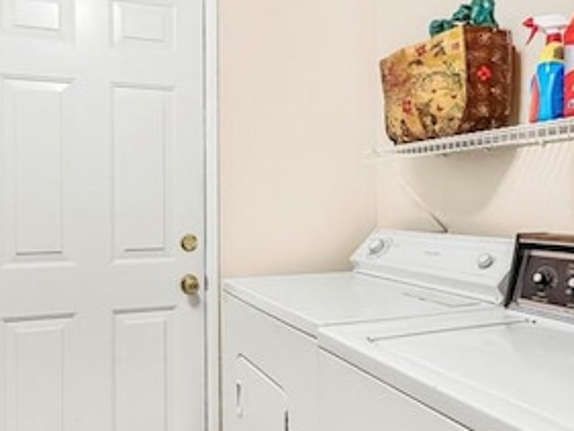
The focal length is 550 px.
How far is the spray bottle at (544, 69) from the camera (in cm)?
144.1
